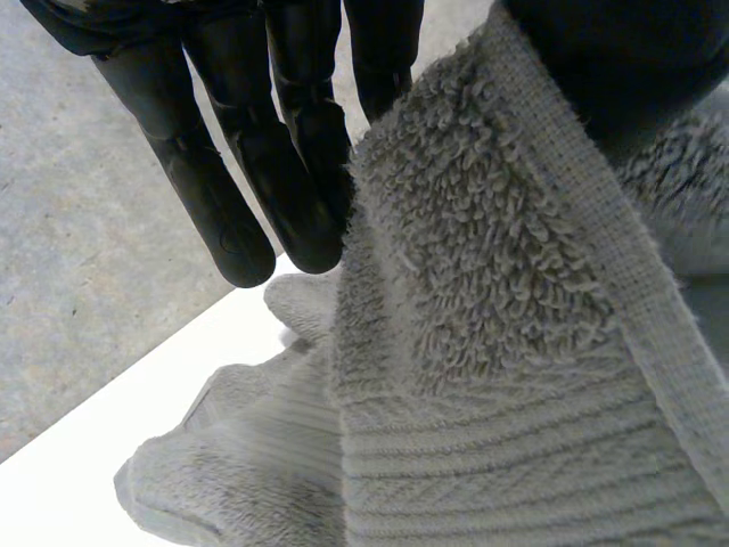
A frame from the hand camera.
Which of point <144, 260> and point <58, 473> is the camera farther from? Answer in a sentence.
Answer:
Point <144, 260> is further.
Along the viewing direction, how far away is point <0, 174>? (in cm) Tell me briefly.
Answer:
Maybe 51.4 centimetres.
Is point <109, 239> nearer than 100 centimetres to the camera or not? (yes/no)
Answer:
Yes.
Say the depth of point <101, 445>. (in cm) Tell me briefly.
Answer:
Roughly 41.4 centimetres from the viewpoint.
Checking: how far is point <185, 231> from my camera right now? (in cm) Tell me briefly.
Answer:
Roughly 62.2 centimetres.
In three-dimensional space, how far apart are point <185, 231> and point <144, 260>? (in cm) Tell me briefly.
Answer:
Roughly 6.6 centimetres in a straight line.
